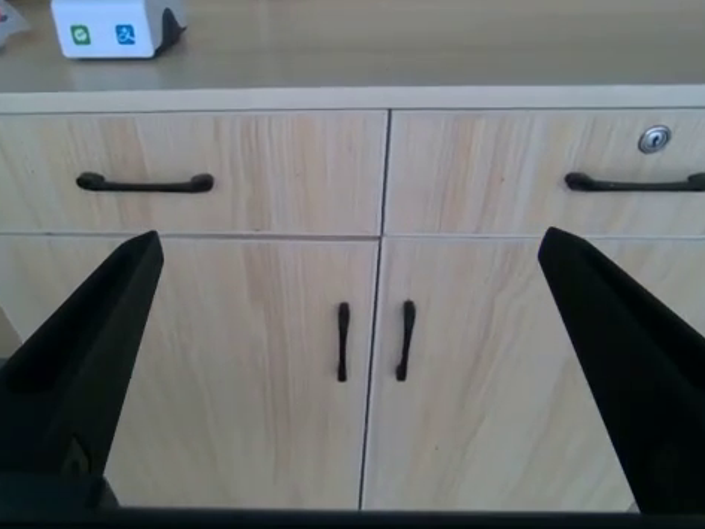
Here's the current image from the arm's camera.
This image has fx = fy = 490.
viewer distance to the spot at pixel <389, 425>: 0.76 metres
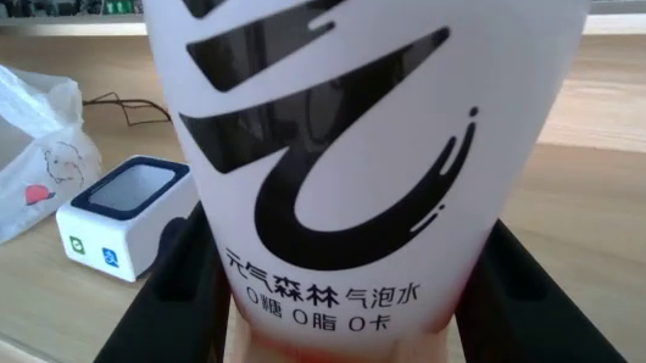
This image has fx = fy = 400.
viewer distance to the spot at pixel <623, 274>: 0.35 metres
